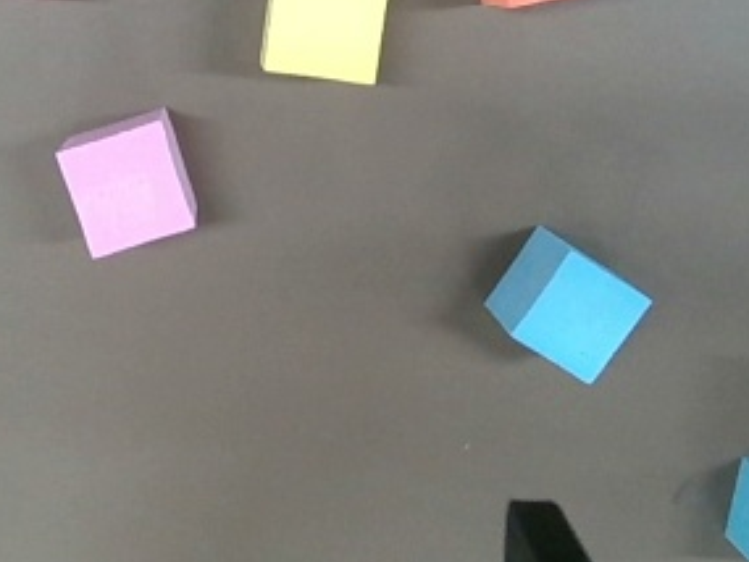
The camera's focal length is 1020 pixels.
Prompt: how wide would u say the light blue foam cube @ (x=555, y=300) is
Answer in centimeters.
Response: 8 cm

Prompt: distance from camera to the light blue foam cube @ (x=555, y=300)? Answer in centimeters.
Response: 58 cm

